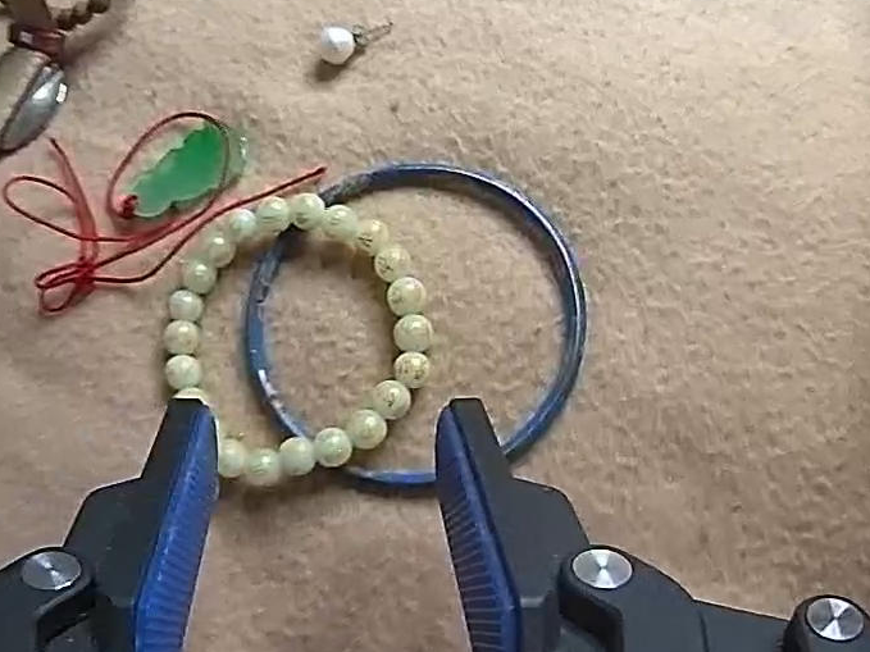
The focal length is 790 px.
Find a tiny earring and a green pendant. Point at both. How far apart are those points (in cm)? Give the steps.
Tiny earring: pixel (338, 45), depth ~ 18.6 cm
Green pendant: pixel (210, 155), depth ~ 18.7 cm
Gap in the image plane ~ 4.0 cm
Depth gap = 18.7 - 18.6 = 0.1 cm
Distance = sqrt(gap in the image plane**2 + depth gap**2) = sqrt(4.0**2 + 0.1**2) = 4.0 cm
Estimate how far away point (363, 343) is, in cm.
16.2
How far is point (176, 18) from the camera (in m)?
0.208
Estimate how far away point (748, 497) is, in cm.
13.2
